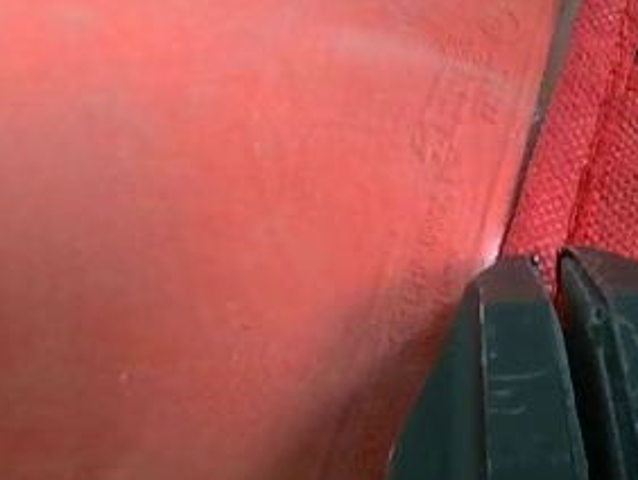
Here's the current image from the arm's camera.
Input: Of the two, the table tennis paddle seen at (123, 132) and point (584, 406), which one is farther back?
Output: The table tennis paddle seen at (123, 132)
